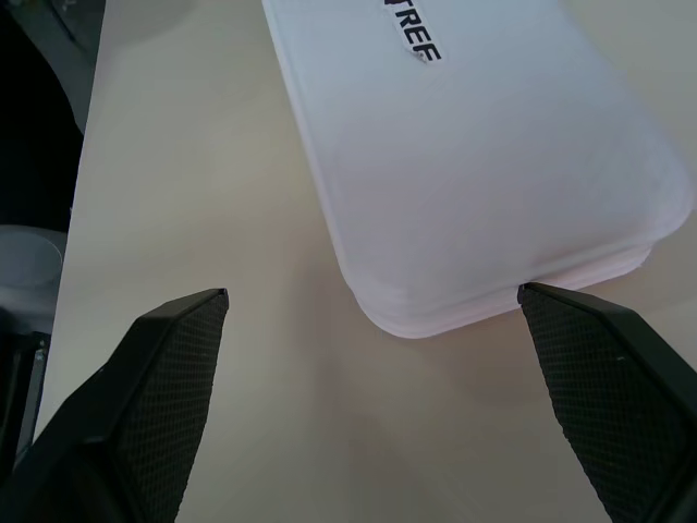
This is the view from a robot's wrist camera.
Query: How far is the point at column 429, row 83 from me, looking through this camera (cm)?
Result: 12 cm
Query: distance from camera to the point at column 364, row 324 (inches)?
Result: 5 in
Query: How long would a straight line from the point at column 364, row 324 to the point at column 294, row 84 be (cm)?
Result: 8 cm
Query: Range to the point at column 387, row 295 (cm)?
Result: 10 cm
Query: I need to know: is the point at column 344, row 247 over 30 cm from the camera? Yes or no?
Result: no
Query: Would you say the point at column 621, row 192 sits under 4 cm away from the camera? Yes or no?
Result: no
